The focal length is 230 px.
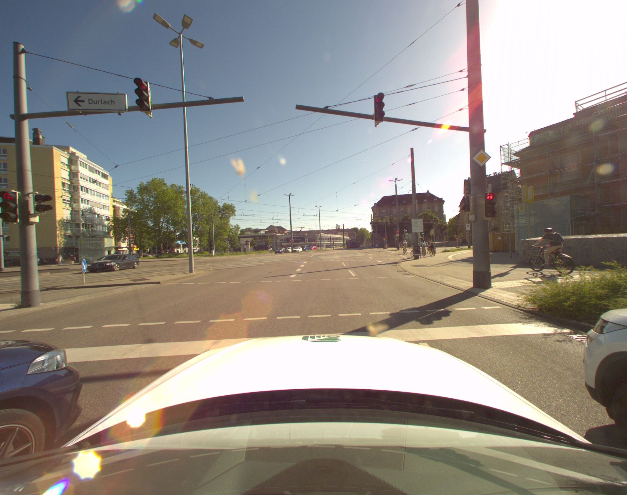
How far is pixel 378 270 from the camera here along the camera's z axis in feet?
47.0

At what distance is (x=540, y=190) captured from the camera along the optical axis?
25.1 metres

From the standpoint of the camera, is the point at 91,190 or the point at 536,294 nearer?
the point at 536,294

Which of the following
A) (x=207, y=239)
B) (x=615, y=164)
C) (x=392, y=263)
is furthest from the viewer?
(x=207, y=239)

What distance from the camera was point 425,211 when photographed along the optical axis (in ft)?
253

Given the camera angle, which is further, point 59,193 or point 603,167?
point 59,193

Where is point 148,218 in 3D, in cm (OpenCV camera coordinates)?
(-4095, -652, 5663)

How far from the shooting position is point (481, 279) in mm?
7886

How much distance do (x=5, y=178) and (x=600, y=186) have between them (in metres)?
87.8

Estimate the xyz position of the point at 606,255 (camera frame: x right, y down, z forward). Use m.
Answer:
(12.56, 0.41, 10.23)

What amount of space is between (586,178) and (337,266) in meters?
25.4

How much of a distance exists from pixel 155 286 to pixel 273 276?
17.7ft

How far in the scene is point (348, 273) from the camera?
13146 mm

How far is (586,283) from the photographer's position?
177 inches

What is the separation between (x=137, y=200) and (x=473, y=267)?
73166mm

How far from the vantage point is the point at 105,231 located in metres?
59.7

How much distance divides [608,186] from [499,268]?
66.3 ft

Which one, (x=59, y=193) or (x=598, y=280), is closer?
(x=598, y=280)

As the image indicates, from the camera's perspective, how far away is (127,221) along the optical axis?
51180 millimetres

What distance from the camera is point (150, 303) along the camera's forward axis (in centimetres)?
669

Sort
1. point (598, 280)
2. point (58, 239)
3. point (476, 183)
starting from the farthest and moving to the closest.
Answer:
point (58, 239) > point (476, 183) > point (598, 280)

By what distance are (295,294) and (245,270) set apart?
9.48 meters

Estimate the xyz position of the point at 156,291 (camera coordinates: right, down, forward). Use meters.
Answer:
(-6.12, 1.69, 8.89)
